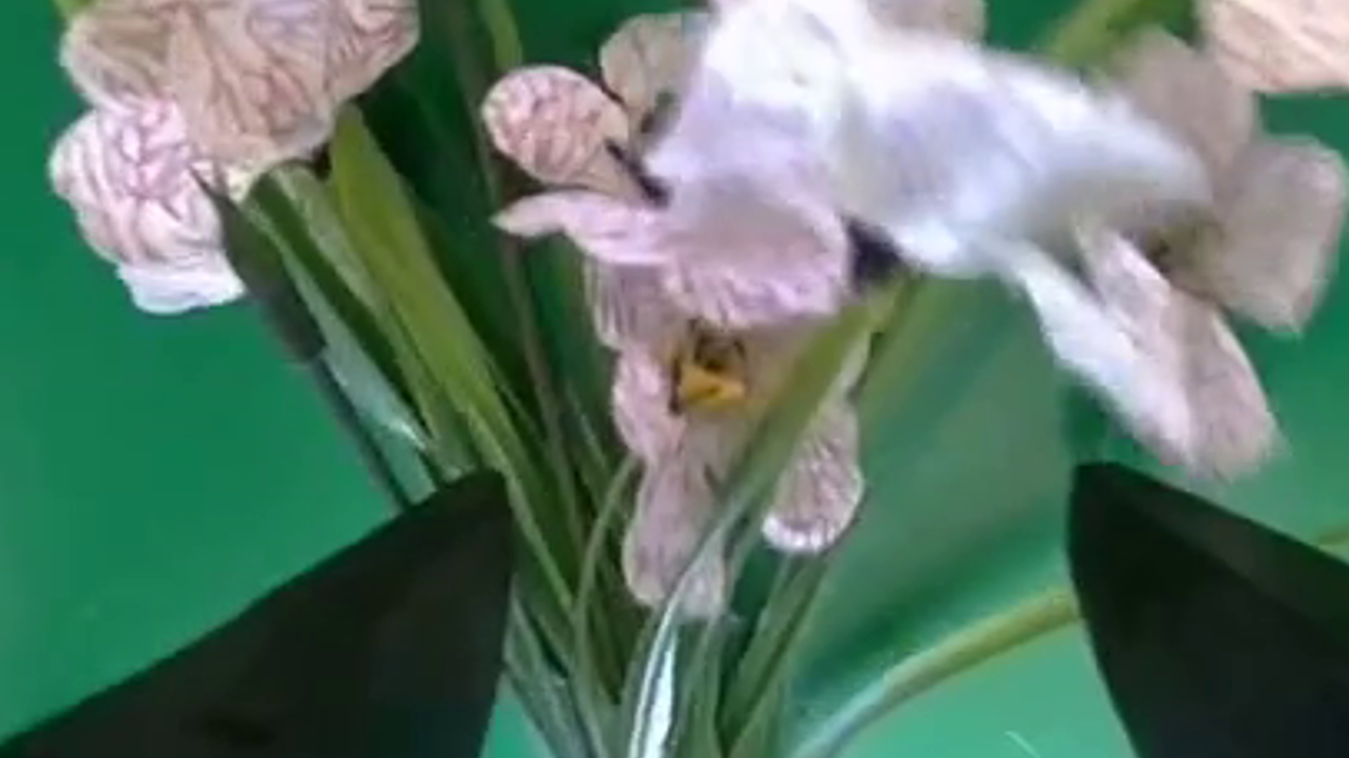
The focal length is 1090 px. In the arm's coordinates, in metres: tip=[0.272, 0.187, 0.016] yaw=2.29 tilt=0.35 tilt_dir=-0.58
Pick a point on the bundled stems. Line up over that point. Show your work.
Bundled stems: at (699, 713)
Going straight down, the gripper lands at: (784, 525)
Offset right in the image ~ -0.007 m
Offset up in the image ~ -0.027 m
Image right, in the arm's axes = (cos(yaw), sin(yaw)) = (cos(2.29), sin(2.29)) = (-0.659, 0.752)
Image up, in the arm's axes = (-sin(yaw), cos(yaw)) = (-0.752, -0.659)
Move = offset right * image right + offset up * image up = -0.007 * (-0.659, 0.752) + (-0.027) * (-0.752, -0.659) = (0.025, 0.013) m
Target = tip + move = (0.272, 0.187) + (0.025, 0.013) = (0.297, 0.200) m
Length of the move = sqrt(0.025**2 + 0.013**2) = 0.028 m
Lined up before the move (within 0.02 m)? 0.028 >= 0.02, so no
